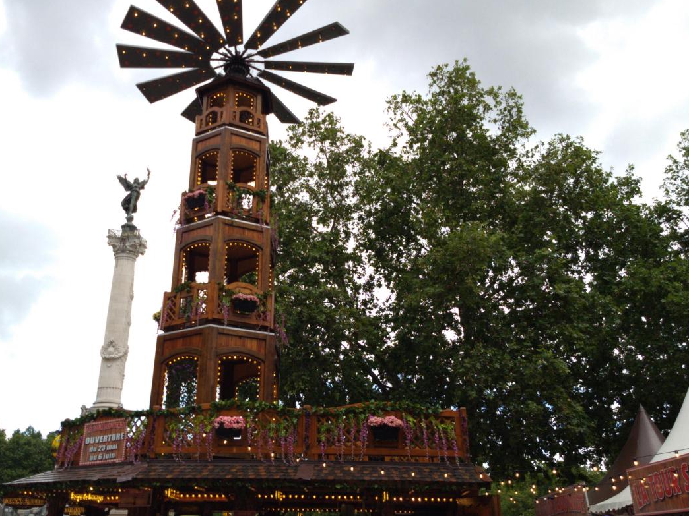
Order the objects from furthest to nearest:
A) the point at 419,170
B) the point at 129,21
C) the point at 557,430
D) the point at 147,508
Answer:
the point at 419,170 → the point at 557,430 → the point at 129,21 → the point at 147,508

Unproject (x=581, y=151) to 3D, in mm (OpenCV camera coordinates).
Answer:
(10530, -4771, 28833)

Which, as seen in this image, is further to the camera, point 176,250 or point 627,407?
point 627,407

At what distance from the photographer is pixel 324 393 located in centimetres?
2625

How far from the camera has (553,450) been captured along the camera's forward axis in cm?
2525

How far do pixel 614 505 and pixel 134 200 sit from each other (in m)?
41.5

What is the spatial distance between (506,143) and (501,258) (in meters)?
7.15

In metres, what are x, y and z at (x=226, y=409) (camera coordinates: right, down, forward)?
(-2.91, 3.74, 15.24)

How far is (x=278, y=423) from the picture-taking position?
1516cm

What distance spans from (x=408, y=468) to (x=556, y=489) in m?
12.6

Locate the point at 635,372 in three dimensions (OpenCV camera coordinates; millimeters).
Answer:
(11641, 4585, 26285)

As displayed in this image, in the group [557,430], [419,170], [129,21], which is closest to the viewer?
[129,21]

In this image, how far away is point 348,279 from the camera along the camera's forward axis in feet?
96.6

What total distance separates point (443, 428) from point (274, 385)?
609 cm

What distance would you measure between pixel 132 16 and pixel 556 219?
19204mm

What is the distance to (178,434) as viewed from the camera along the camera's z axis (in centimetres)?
1508

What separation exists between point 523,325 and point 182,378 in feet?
45.3

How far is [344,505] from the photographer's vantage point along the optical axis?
1756cm

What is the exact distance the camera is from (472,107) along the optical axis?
97.0 ft

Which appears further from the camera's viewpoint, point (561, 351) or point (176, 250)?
point (561, 351)

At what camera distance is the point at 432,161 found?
29625mm

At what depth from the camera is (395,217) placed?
29.6 metres
